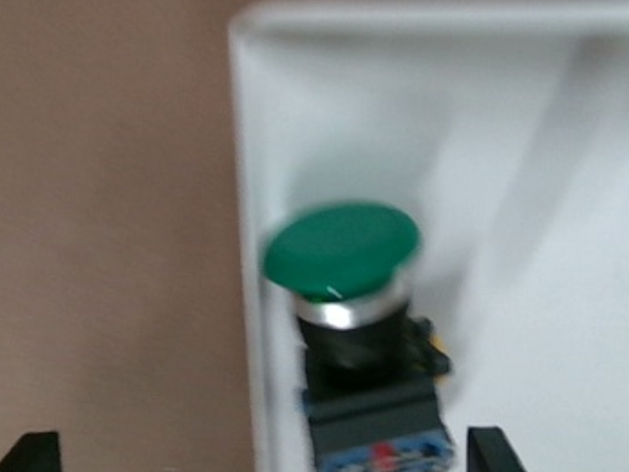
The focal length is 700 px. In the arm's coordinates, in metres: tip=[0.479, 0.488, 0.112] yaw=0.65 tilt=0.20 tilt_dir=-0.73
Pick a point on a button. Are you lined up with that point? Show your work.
Button: pixel (353, 349)
Going straight down, the gripper lands at: (269, 276)
Gap right in the image: about 0.024 m
Gap up in the image: about 0.005 m, ignoring height (the point only appears below the landing spot because of the viewpoint)
Image right, in the arm's axes = (cos(yaw), sin(yaw)) = (cos(0.65), sin(0.65)) = (0.796, 0.605)
Image up, in the arm's axes = (-sin(yaw), cos(yaw)) = (-0.605, 0.796)
Move = gap right * image right + gap up * image up = 0.024 * (0.796, 0.605) + 0.005 * (-0.605, 0.796) = (0.016, 0.018) m
Target = tip + move = (0.479, 0.488) + (0.016, 0.018) = (0.495, 0.506) m
Length of the move = sqrt(0.016^2 + 0.018^2) = 0.024 m
Lined up (within 0.02 m)? 0.024 >= 0.02, so no
